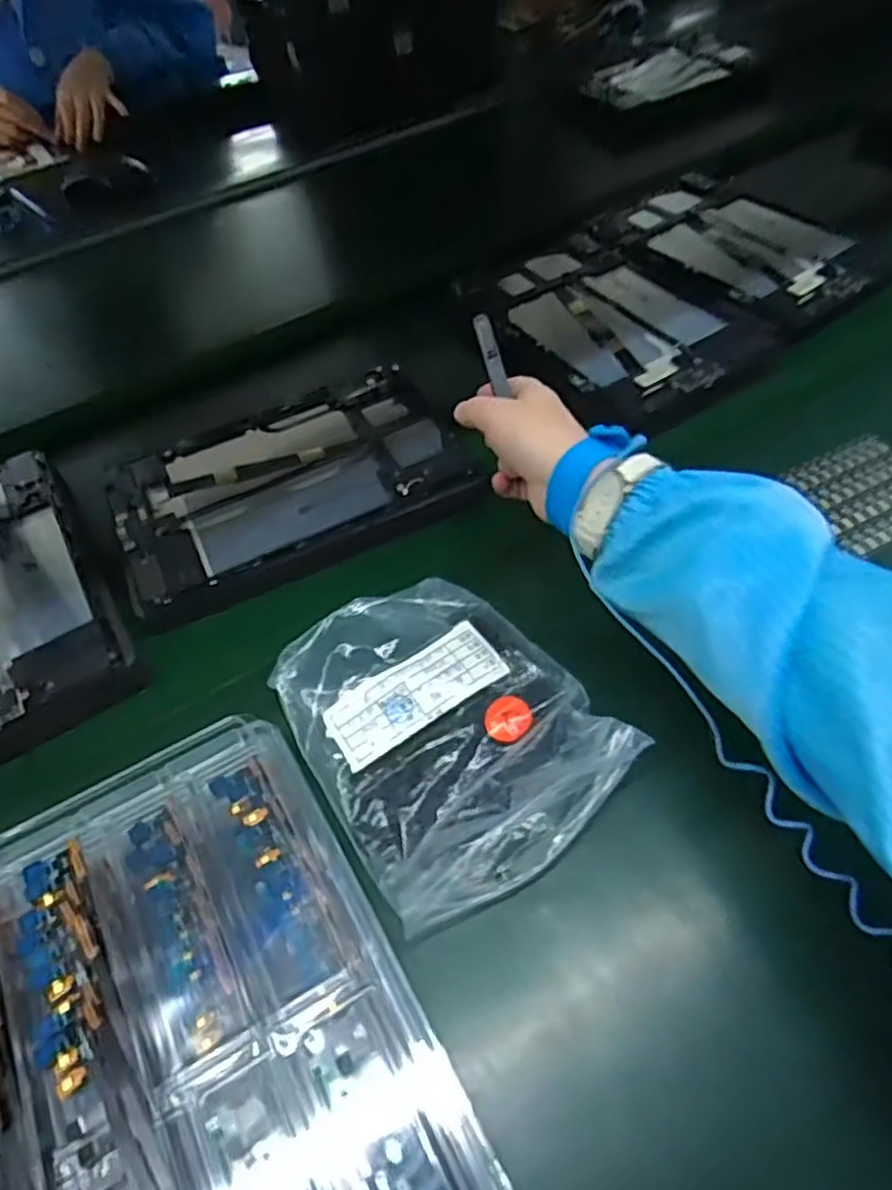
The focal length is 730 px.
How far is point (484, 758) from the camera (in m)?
0.365
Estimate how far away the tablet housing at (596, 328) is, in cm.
59.2
